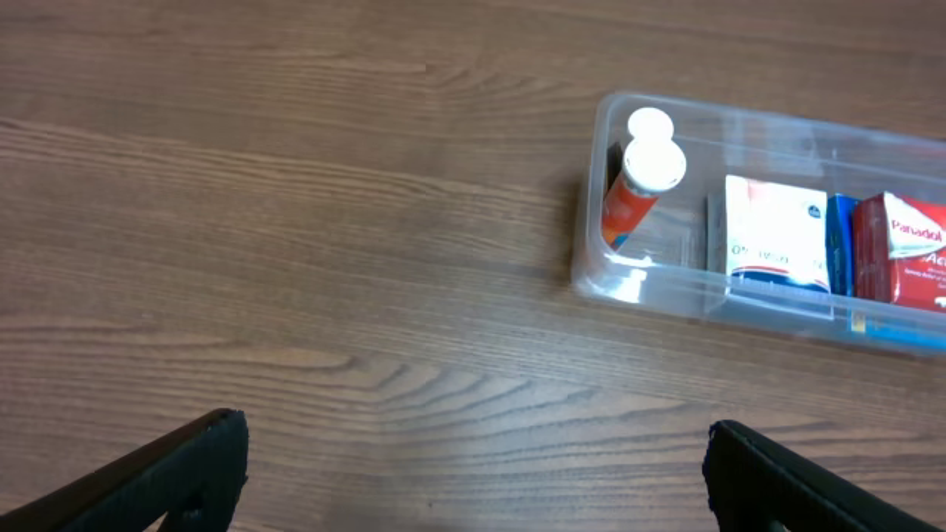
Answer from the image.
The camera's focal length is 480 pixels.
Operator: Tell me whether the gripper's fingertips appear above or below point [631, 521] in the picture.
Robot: Above
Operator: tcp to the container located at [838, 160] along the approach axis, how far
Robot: Approx. 11.0 inches
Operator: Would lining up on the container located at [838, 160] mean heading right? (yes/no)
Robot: Yes
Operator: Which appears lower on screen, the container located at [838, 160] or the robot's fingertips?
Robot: The robot's fingertips
